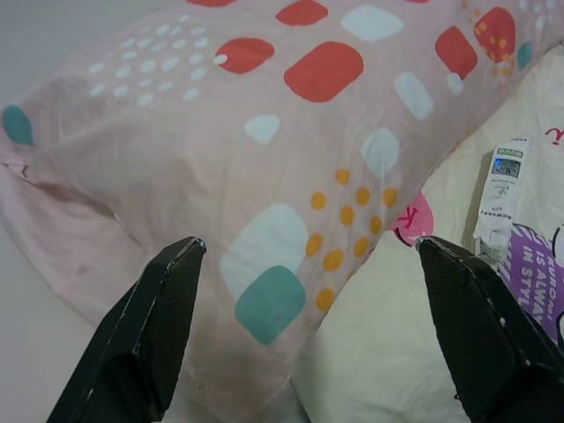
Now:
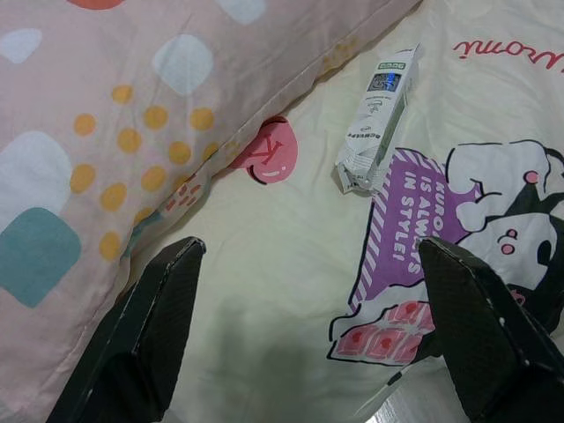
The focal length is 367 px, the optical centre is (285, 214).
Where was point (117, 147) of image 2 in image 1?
[339, 220]
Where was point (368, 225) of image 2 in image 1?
hidden
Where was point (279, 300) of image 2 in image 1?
[426, 348]
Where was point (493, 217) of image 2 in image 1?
out of view
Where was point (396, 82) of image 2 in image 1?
[517, 169]
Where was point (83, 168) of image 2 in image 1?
[315, 237]
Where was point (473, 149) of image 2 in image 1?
out of view
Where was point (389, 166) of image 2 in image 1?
[509, 240]
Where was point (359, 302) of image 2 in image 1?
hidden
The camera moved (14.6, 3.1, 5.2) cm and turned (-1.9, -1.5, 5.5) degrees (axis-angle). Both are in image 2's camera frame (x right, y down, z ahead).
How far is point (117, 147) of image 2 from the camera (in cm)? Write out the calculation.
Match in image 1: (339, 220)
Lens distortion: small
With the camera's turn undone = (339, 220) rotated by (1.9, 1.5, -5.5) degrees = (349, 202)
Disparity in x = 349 - 117 = 232 px
Pixels from centre = 349 - 285 = 64 px
Depth = (focal length × move right - pixels from centre × move ahead) / disparity = (367 × 14.6 - 64 × 5.2) / 232 = (5358.2 - 332.8) / 232 = 5025.4 / 232 = 21.7 cm
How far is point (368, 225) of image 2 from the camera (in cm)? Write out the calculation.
Match in image 1: hidden, so can't triangulate
Depth by eye ≈ 28.5 cm
